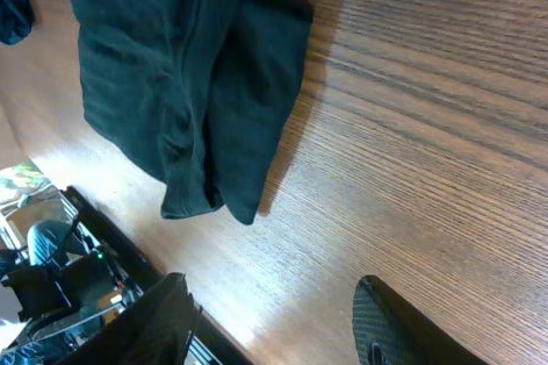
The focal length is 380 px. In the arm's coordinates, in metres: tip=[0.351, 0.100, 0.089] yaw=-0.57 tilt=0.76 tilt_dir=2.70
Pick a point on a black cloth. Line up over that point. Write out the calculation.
Black cloth: pixel (195, 28)
Going straight down, the gripper lands at: (434, 153)
Gap right in the picture ≈ -0.114 m
Gap up in the picture ≈ 0.040 m
Picture right, in the arm's axes = (cos(yaw), sin(yaw)) = (cos(-0.57), sin(-0.57)) = (0.842, -0.540)
Picture up, in the arm's axes = (-sin(yaw), cos(yaw)) = (0.540, 0.842)
Move = gap right × picture right + gap up × picture up = -0.114 × (0.842, -0.540) + 0.040 × (0.540, 0.842) = (-0.074, 0.095) m
Goal = tip + move = (0.351, 0.100) + (-0.074, 0.095) = (0.277, 0.195) m
Length of the move = √((-0.074)² + 0.095²) = 0.120 m
Lined up already (within 0.02 m)? 0.120 ≥ 0.02, so no
